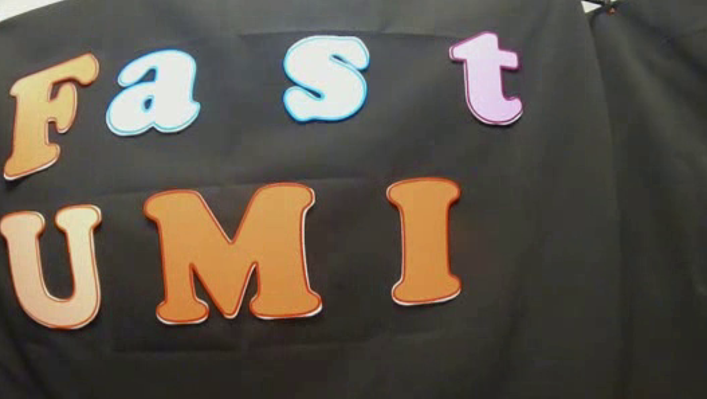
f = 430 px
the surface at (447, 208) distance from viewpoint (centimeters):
101.7
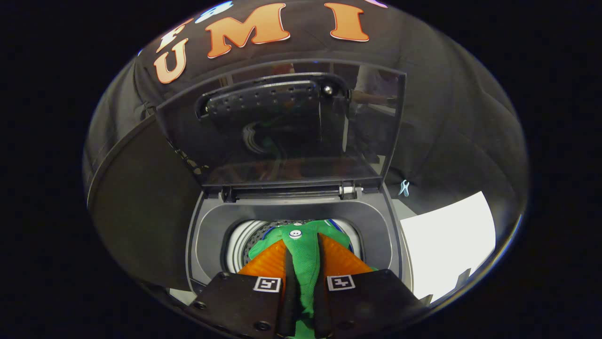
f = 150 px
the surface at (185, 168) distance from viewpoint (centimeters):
26.4
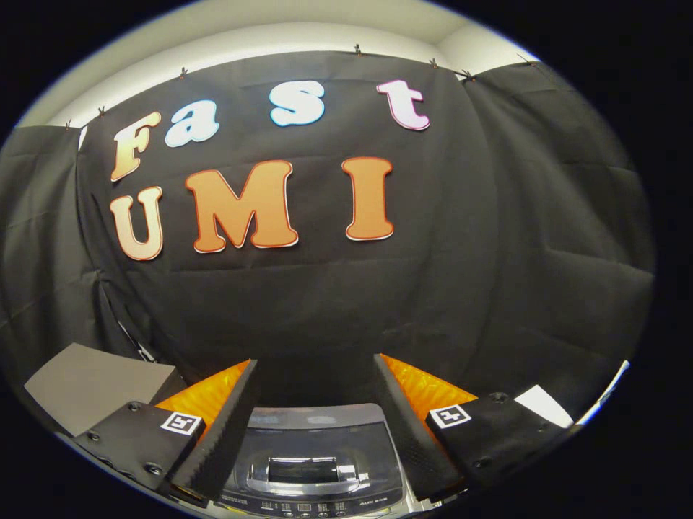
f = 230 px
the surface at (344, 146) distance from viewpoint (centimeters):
72.5
